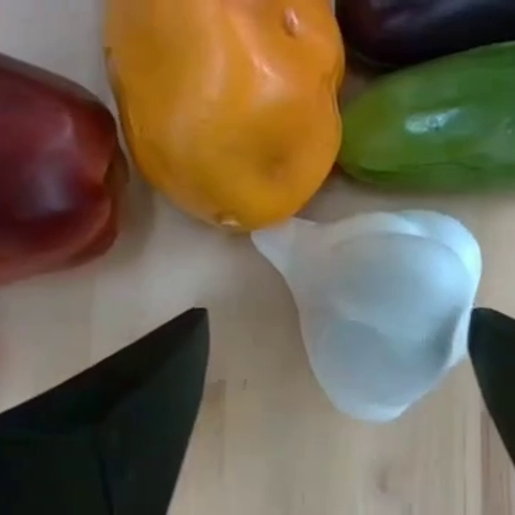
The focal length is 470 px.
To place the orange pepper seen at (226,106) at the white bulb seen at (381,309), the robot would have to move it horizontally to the right in the image.
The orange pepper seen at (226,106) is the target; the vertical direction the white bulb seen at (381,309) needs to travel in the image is up.
